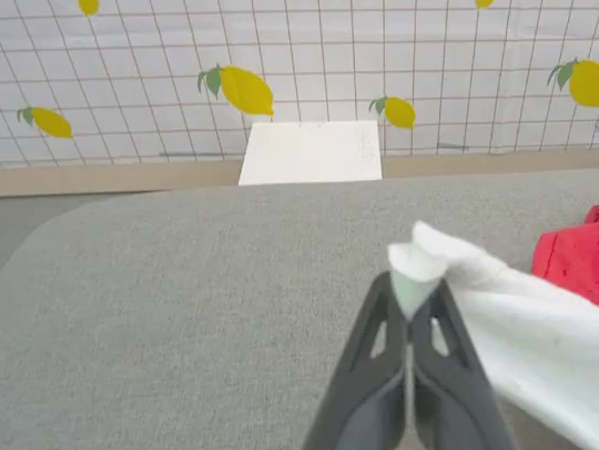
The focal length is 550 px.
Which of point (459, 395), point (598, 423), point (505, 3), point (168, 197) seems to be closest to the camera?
point (459, 395)

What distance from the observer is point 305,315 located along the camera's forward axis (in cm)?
34.9

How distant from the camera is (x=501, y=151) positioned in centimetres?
97.9

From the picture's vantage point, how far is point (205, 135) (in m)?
0.998

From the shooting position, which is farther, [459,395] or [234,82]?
[234,82]

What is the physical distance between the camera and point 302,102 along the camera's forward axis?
94.2 cm

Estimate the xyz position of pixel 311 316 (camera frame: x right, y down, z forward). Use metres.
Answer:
(0.008, 0.058, 0.347)

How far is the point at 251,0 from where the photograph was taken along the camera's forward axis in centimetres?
83.7

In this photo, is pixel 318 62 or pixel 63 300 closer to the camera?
pixel 63 300

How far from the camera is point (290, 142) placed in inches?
36.70

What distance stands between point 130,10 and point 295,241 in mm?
610

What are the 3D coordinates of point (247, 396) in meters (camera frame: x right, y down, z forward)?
(-0.029, 0.097, 0.311)

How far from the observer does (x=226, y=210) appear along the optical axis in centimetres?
45.8

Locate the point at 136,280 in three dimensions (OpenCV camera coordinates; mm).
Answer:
(-113, 40, 405)

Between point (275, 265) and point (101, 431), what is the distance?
0.149m

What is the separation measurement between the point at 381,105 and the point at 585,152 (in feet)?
1.343

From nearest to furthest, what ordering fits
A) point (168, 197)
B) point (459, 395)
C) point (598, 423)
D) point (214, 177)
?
point (459, 395) → point (598, 423) → point (168, 197) → point (214, 177)

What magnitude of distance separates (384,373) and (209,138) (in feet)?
3.132

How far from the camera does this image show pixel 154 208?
0.480 metres

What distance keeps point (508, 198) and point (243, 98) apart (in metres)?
0.610

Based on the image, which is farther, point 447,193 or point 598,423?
point 447,193

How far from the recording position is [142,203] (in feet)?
1.603

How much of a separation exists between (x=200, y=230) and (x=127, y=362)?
0.127 m
